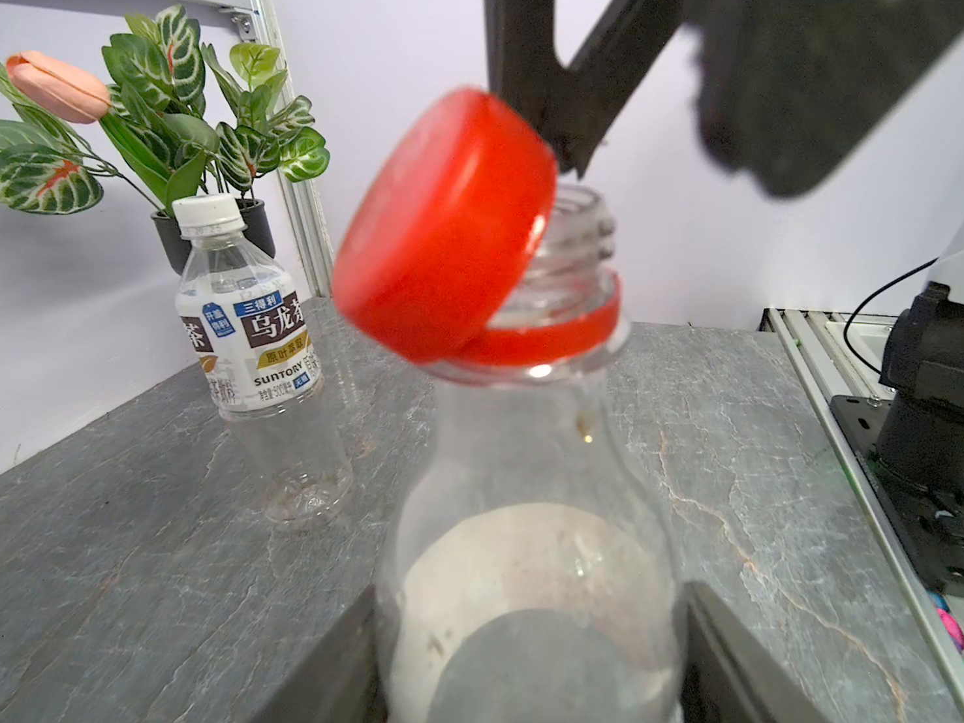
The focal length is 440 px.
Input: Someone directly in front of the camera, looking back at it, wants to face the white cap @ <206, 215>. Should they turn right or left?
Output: right
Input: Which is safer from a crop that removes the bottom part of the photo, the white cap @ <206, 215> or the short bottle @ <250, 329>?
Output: the white cap
